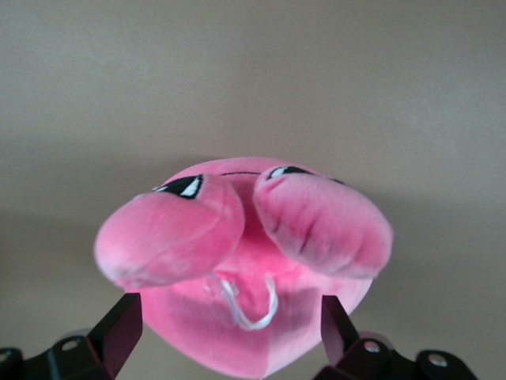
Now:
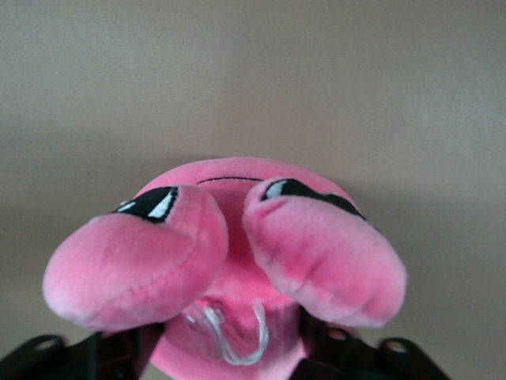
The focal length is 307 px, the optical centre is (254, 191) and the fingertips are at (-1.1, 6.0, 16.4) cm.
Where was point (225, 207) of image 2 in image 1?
[240, 194]
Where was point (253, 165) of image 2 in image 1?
[261, 162]
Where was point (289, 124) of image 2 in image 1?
[291, 128]
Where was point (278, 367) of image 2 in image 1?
[286, 338]
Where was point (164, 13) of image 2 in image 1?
[176, 29]
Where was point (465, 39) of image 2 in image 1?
[447, 50]
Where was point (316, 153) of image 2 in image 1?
[316, 154]
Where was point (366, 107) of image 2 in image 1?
[361, 112]
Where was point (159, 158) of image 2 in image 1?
[171, 162]
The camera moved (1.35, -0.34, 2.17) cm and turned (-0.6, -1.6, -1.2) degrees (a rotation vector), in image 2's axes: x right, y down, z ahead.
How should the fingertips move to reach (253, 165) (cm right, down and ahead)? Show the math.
Match in image 1: (261, 162)
Lens distortion: small
With the camera's turn undone = (261, 162) rotated by (0.6, 1.6, 1.2) degrees = (270, 159)
Parallax in x = 270 − 253 = 17 px
Pixels from centre = 270 − 254 = 16 px
Depth = (focal length × move right − pixels from centre × move ahead) ÷ parallax = (307 × 1.35 − 16 × 2.17) ÷ 17 = (414.45 − 34.72) ÷ 17 = 379.73 ÷ 17 = 22.3 cm
Right of the camera = (x − centre x) × depth ÷ focal length = (253 − 254) × 22.3 ÷ 307 = -0.1 cm
Down from the camera = (y − centre y) × depth ÷ focal length = (165 − 191) × 22.3 ÷ 307 = -1.9 cm
Offset = (right, down, depth) − fingertips = (-0.1, -1.9, 22.3) − (-1.1, 6.0, 16.4) = (1.0, -7.9, 5.9) cm
Between the fingers? no
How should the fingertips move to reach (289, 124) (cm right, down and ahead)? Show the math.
Match in image 1: (291, 128)
Lens distortion: small
With the camera's turn undone = (291, 128) rotated by (0.6, 1.6, 1.2) degrees = (301, 125)
Parallax in x = 301 − 289 = 12 px
Pixels from centre = 301 − 254 = 47 px
Depth = (focal length × move right − pixels from centre × move ahead) ÷ parallax = (307 × 1.35 − 47 × 2.17) ÷ 12 = (414.45 − 101.99) ÷ 12 = 312.46 ÷ 12 = 26.0 cm
Right of the camera = (x − centre x) × depth ÷ focal length = (289 − 254) × 26.0 ÷ 307 = 3.0 cm
Down from the camera = (y − centre y) × depth ÷ focal length = (124 − 191) × 26.0 ÷ 307 = -5.7 cm
Offset = (right, down, depth) − fingertips = (3.0, -5.7, 26.0) − (-1.1, 6.0, 16.4) = (4.1, -11.7, 9.6) cm
Between the fingers? no
